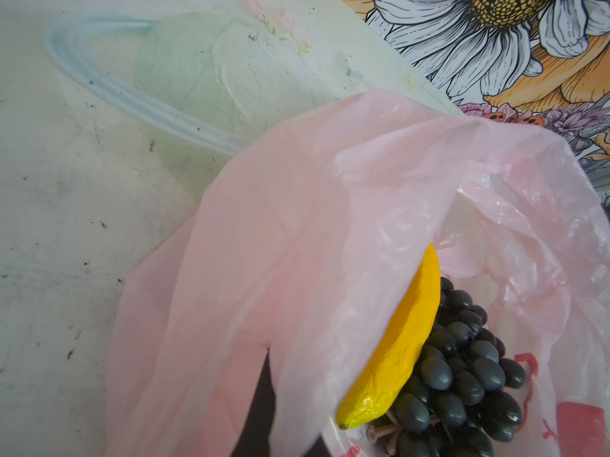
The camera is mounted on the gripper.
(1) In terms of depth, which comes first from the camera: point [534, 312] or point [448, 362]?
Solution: point [448, 362]
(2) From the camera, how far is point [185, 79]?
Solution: 17.4 centimetres
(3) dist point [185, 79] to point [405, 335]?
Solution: 22.9 centimetres
